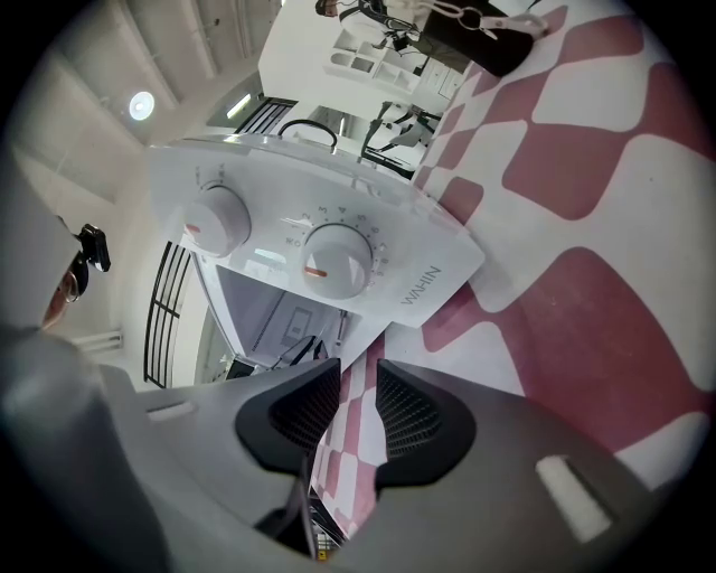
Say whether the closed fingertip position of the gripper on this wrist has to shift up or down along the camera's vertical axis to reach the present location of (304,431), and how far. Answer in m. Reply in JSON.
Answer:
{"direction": "down", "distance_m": 0.027}

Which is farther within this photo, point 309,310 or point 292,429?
point 309,310

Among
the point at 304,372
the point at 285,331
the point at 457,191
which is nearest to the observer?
the point at 304,372

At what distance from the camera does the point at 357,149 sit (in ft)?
7.610

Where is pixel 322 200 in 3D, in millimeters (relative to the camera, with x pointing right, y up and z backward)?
(-15, 35, -68)

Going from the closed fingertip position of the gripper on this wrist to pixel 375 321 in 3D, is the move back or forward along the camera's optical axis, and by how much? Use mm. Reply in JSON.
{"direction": "forward", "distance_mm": 65}

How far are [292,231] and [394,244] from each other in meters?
0.050

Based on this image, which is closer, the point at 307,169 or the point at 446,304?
the point at 307,169

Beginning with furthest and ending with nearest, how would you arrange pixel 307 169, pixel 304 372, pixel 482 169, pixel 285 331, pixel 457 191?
1. pixel 285 331
2. pixel 457 191
3. pixel 482 169
4. pixel 304 372
5. pixel 307 169

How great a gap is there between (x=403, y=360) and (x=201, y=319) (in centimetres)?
275.7

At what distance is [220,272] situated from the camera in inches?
5.96

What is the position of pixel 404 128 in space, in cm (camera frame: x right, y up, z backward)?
(54.9, 184.7, -157.1)

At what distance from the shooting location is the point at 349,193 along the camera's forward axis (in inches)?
2.58

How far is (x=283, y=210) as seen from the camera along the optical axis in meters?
0.072

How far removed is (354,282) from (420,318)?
0.064 metres

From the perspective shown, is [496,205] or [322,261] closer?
[322,261]

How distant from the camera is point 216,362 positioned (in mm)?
2391

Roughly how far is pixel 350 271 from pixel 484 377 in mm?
89

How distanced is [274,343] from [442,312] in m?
0.374

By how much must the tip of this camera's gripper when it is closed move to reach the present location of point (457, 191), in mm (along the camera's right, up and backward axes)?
(109, 147, -43)

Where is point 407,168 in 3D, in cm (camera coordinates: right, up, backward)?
(62.6, 145.1, -187.1)

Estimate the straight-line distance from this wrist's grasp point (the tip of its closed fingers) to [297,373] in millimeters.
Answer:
35

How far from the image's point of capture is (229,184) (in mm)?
63

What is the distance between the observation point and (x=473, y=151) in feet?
0.424

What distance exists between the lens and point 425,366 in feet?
0.393

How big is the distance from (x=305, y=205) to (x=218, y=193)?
0.045 metres

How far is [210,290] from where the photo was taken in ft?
0.545
